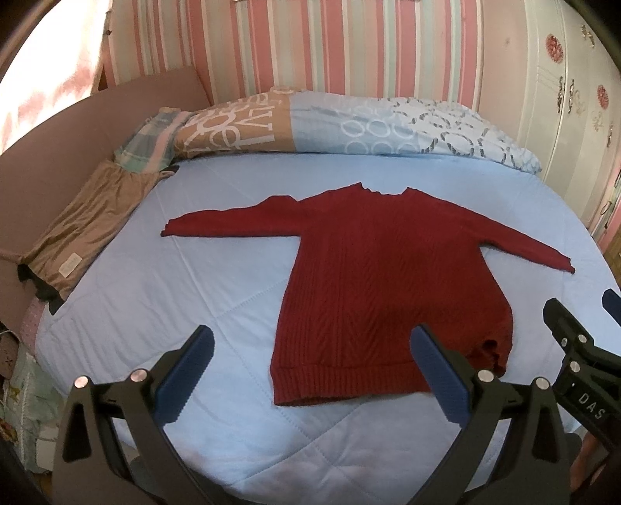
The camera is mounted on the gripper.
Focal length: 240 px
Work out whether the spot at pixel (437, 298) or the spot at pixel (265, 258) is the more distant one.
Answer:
In this photo, of the spot at pixel (437, 298) and the spot at pixel (265, 258), the more distant one is the spot at pixel (265, 258).
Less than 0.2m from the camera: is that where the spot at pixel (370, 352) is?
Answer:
No.
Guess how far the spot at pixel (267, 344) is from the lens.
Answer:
The spot at pixel (267, 344) is at a depth of 0.343m.
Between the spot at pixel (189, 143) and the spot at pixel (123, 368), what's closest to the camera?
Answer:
Depth-wise, of the spot at pixel (189, 143) and the spot at pixel (123, 368), the nearer is the spot at pixel (123, 368).
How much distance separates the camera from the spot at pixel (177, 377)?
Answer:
The range from the camera to the spot at pixel (177, 377) is 0.072m.
